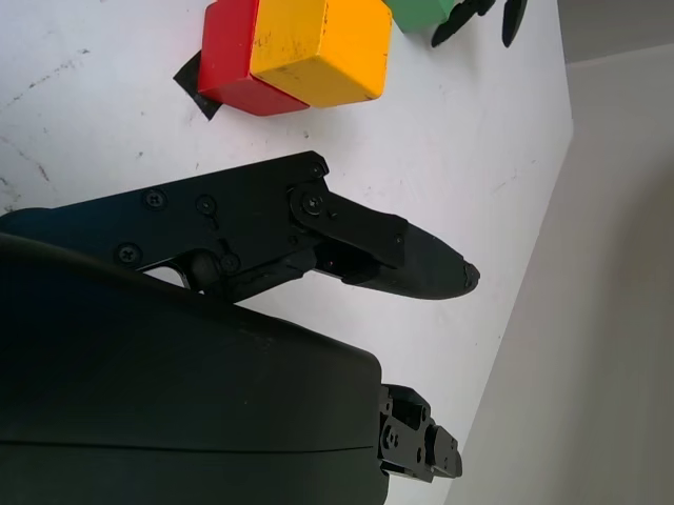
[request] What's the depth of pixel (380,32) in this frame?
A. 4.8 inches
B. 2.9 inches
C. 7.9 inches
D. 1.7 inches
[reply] C
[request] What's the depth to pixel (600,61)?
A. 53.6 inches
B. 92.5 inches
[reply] A
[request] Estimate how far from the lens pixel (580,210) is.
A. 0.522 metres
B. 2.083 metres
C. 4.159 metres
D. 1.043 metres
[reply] D
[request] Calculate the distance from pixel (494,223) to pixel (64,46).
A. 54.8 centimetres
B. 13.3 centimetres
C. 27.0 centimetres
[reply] A
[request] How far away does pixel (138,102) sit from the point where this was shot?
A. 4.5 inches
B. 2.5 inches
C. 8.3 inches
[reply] C
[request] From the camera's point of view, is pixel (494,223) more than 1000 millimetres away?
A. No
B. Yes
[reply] A
